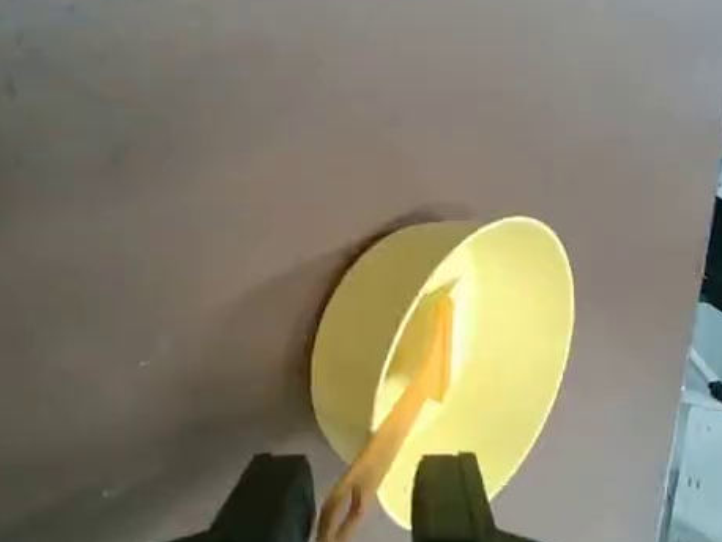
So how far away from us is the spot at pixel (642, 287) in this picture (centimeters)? Close to 42.4 cm.
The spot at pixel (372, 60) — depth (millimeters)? Close to 204 mm.
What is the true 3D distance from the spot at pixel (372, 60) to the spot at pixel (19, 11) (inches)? My estimate is 4.1 in.
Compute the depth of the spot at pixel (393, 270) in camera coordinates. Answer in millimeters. 195 mm or so.
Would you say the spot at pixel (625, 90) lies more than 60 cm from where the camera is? no
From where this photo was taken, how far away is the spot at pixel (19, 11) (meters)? Depth: 0.135 m.
